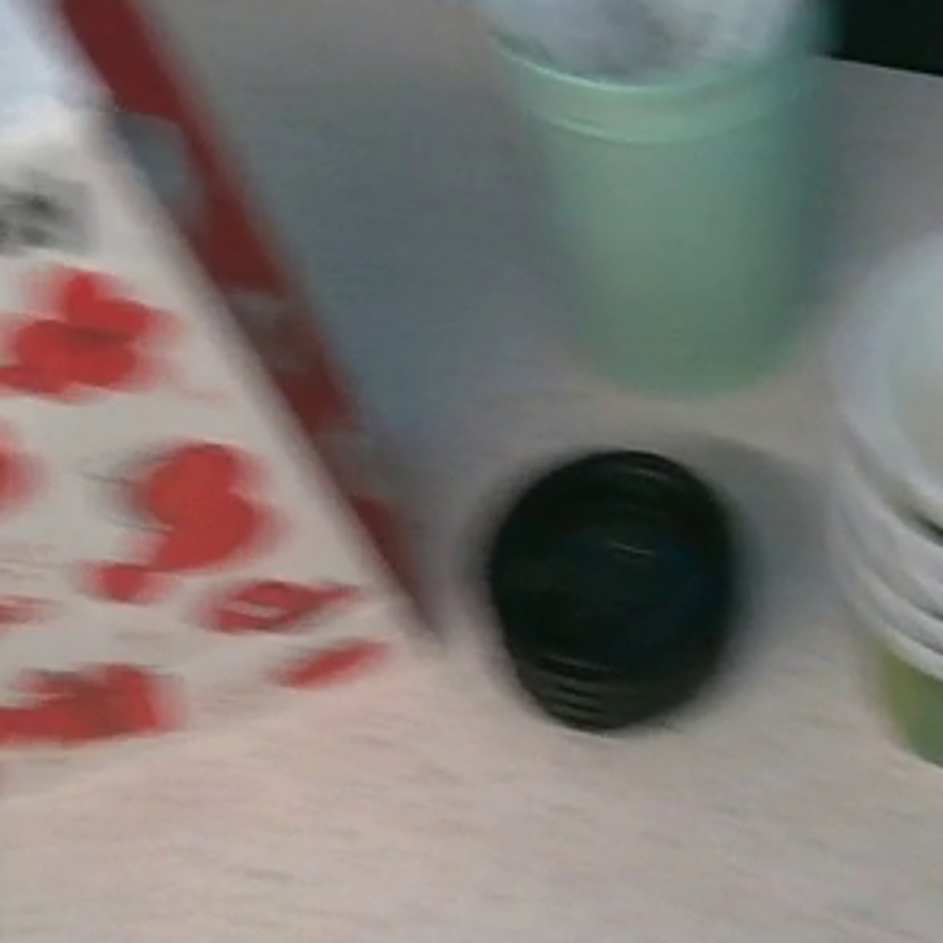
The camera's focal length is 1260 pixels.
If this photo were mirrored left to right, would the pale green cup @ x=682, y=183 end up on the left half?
yes
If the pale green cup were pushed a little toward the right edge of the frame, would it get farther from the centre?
yes
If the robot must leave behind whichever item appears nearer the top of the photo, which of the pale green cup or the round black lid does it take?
the round black lid
